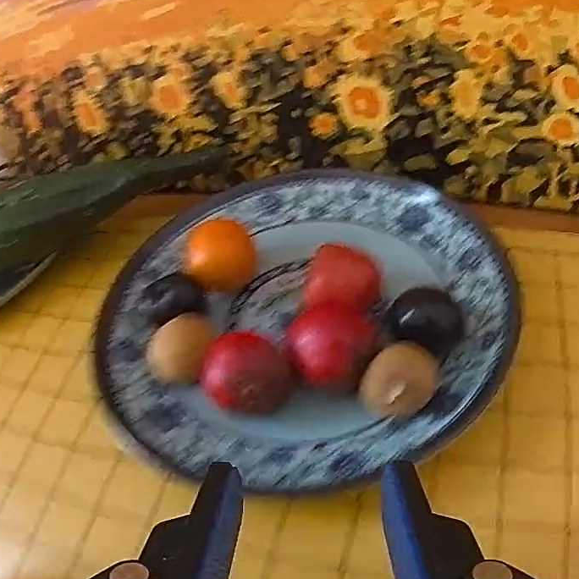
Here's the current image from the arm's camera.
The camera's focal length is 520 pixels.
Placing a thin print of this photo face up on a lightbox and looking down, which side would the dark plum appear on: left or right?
left
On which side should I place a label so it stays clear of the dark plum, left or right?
right
